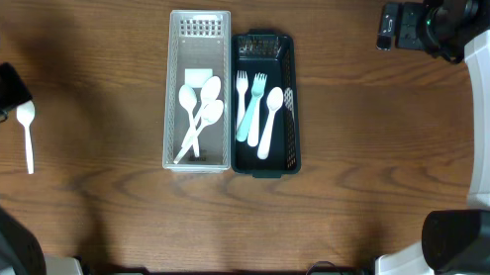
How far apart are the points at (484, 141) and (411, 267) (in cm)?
21.4
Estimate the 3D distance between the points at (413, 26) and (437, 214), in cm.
27.9
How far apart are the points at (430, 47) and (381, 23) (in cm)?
7.5
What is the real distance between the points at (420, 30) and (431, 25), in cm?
3.5
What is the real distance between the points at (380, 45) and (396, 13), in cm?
4.9
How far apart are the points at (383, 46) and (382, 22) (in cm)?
3.6
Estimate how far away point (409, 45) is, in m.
0.636
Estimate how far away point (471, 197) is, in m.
0.448
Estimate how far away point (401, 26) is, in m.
0.635
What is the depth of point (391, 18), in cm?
65.5
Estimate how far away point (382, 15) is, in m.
0.659
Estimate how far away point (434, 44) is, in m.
0.606
